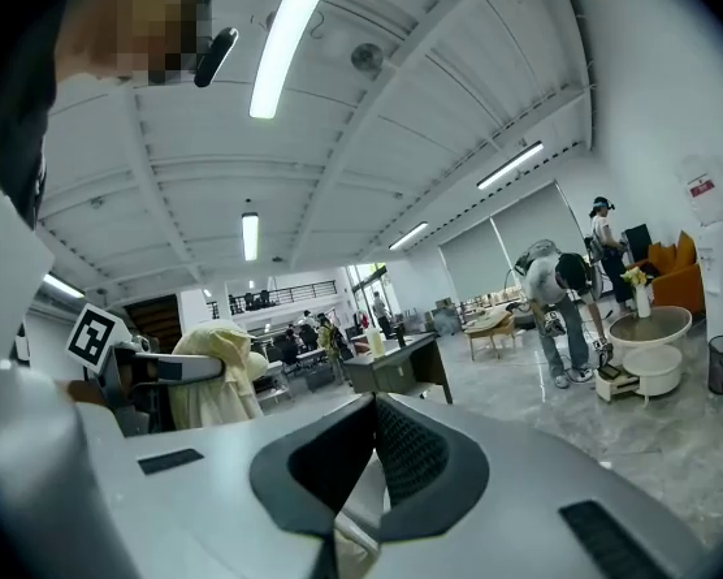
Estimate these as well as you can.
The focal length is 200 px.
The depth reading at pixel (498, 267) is 3.72 metres.
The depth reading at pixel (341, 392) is 3.08 metres.
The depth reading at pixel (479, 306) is 4.16 metres.
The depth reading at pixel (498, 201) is 3.40 metres.
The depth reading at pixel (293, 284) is 4.29 metres.
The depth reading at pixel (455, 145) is 2.13 metres.
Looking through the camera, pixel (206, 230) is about 2.41 metres away.
